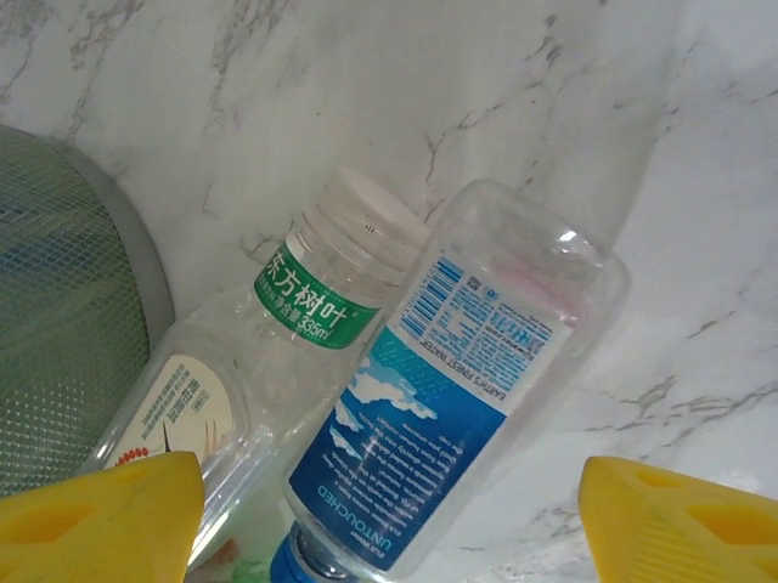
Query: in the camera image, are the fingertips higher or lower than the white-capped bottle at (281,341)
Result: The fingertips are lower in the camera image.
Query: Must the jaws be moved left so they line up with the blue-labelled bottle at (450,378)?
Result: no
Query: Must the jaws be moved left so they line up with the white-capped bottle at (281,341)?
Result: yes
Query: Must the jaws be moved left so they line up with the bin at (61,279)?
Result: yes
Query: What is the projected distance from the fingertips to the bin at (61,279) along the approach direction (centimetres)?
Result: 9.8cm from the fingertips.
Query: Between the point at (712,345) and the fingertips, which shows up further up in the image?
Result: The point at (712,345) is further up in the image.
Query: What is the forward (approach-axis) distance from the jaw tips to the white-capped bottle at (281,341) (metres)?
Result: The white-capped bottle at (281,341) is 0.058m ahead.
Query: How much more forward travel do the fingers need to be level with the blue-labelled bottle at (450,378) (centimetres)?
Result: Roughly 3.4cm.
